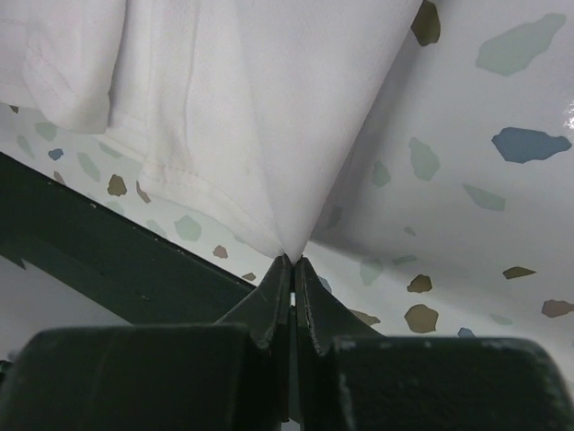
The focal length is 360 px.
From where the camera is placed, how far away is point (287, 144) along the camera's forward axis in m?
0.121

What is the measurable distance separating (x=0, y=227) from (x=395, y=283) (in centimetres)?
32.3

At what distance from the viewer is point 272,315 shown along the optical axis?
0.278ft

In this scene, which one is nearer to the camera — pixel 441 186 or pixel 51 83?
pixel 441 186

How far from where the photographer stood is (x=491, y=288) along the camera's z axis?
5.37 inches

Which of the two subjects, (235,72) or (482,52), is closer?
(482,52)

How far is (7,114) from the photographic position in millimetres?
217

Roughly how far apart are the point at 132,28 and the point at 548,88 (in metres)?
0.145

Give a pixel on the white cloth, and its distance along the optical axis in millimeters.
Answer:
(235,106), 134 millimeters

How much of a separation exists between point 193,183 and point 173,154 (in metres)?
0.015

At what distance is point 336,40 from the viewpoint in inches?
4.06

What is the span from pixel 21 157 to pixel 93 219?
62 mm

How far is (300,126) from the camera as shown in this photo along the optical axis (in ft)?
0.384

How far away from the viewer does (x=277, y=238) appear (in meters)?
0.153

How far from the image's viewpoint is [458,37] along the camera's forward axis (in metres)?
0.099

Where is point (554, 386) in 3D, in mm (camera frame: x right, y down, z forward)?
(23, 15, 30)

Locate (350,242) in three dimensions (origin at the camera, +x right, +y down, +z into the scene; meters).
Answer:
(0.027, 0.012, 0.155)

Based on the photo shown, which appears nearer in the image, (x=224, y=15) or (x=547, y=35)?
(x=547, y=35)
